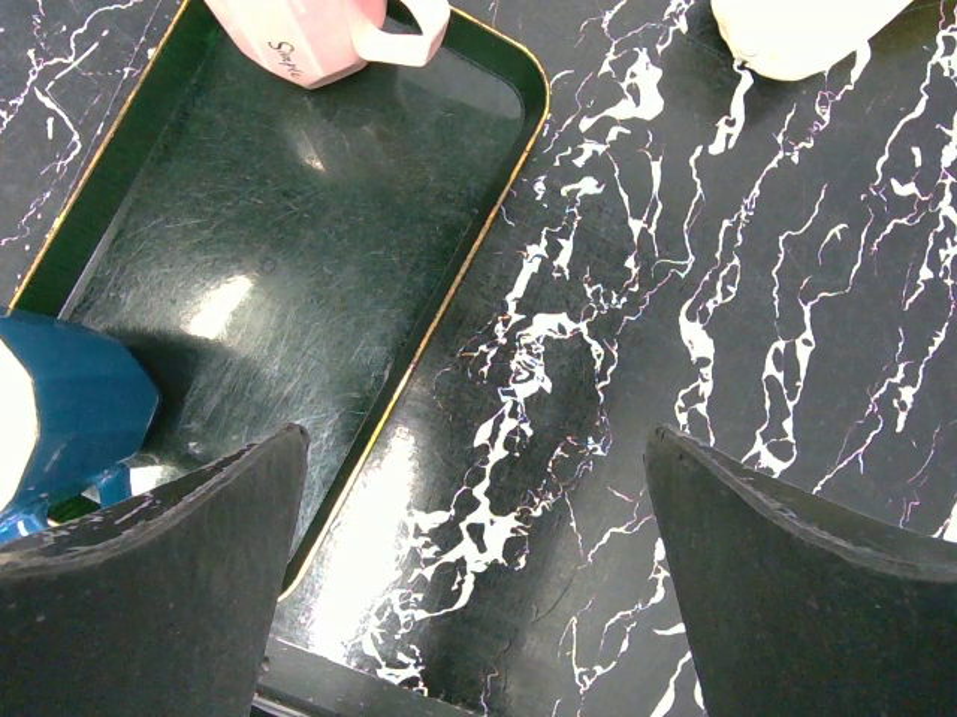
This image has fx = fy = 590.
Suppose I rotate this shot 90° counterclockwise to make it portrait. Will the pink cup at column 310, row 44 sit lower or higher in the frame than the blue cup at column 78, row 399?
Higher.
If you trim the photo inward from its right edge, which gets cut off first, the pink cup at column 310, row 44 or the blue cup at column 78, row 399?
The pink cup.
